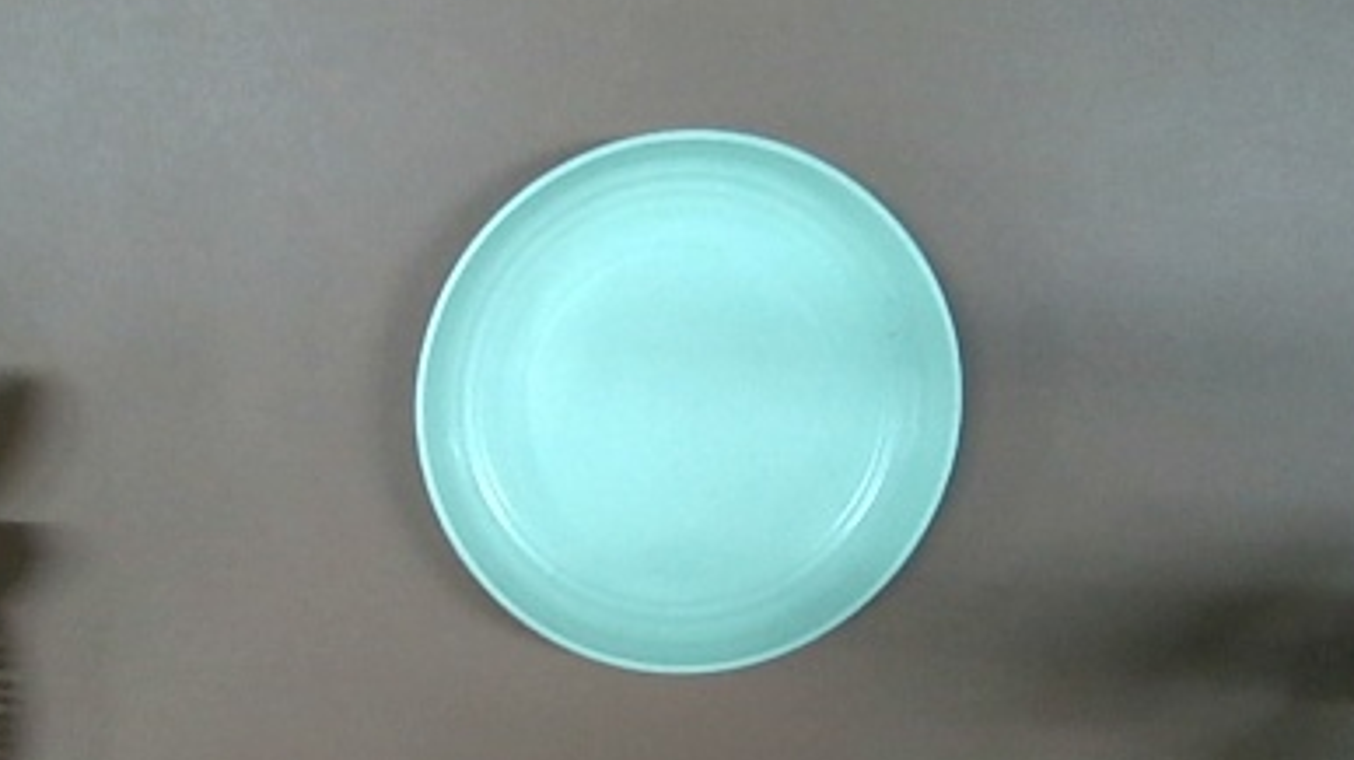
Operator: Can I get the width of the plate at column 694, row 358?
[A] 19.7 cm [B] 10.4 cm [C] 5.4 cm [D] 37.6 cm
Robot: [A]
Operator: Quick one: depth of the plate at column 694, row 358?
[A] 50.7 cm [B] 29.9 cm [C] 17.7 cm [D] 86.0 cm
Robot: [A]
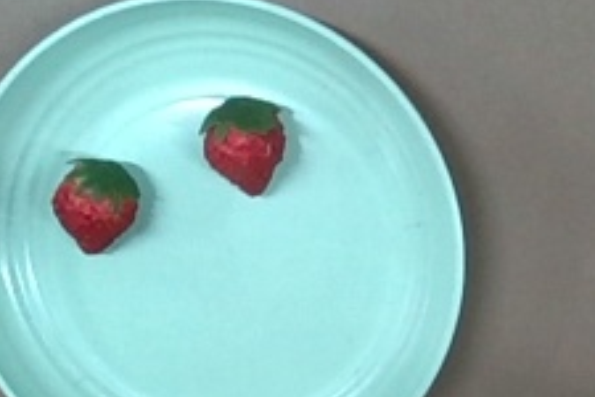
Operator: Can I get the width of the red strawberry at column 241, row 133?
[A] 2.9 cm [B] 1.7 cm [C] 4.8 cm [D] 7.8 cm
Robot: [A]
Operator: Quick one: depth of the red strawberry at column 241, row 133?
[A] 54.1 cm [B] 37.1 cm [C] 25.4 cm
Robot: [B]
